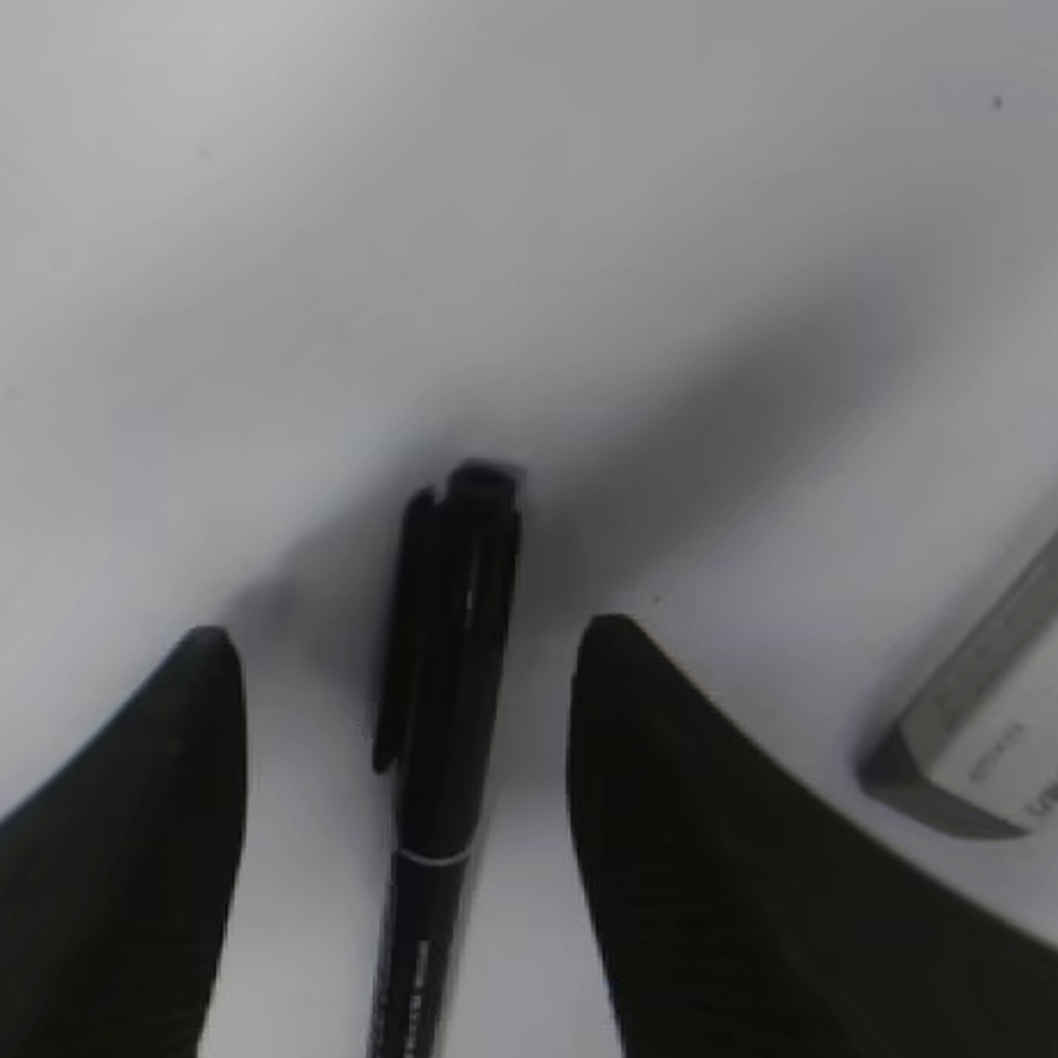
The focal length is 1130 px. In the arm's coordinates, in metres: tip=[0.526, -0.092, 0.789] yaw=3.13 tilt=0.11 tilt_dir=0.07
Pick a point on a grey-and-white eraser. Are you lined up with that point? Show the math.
Grey-and-white eraser: at (1040, 681)
Going straight down, the gripper lands at: (414, 678)
Error right in the image ≈ 0.065 m
Error up in the image ≈ 0.006 m
Image right, in the arm's axes = (cos(yaw), sin(yaw)) = (cos(3.13), sin(3.13)) = (-1.000, 0.012)
Image up, in the arm's axes = (-sin(yaw), cos(yaw)) = (-0.012, -1.000)
Move = error right × image right + error up × image up = 0.065 × (-1.000, 0.012) + 0.006 × (-0.012, -1.000) = (-0.065, -0.005) m
New position = tip + move = (0.526, -0.092) + (-0.065, -0.005) = (0.461, -0.097) m
Distance to move = √((-0.065)² + (-0.005)²) = 0.065 m
Lined up (within 0.02 m)? 0.065 ≥ 0.02, so no
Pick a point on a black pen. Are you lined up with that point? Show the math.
Black pen: at (449, 725)
Going straight down, the gripper lands at: (414, 678)
Error right in the image ≈ 0.004 m
Error up in the image ≈ -0.006 m
Image right, in the arm's axes = (cos(yaw), sin(yaw)) = (cos(3.13), sin(3.13)) = (-1.000, 0.012)
Image up, in the arm's axes = (-sin(yaw), cos(yaw)) = (-0.012, -1.000)
Move = error right × image right + error up × image up = 0.004 × (-1.000, 0.012) + (-0.006) × (-0.012, -1.000) = (-0.004, 0.006) m
New position = tip + move = (0.526, -0.092) + (-0.004, 0.006) = (0.522, -0.086) m
Distance to move = √((-0.004)² + 0.006²) = 0.007 m
Lined up (within 0.02 m)? 0.007 < 0.02, so yes
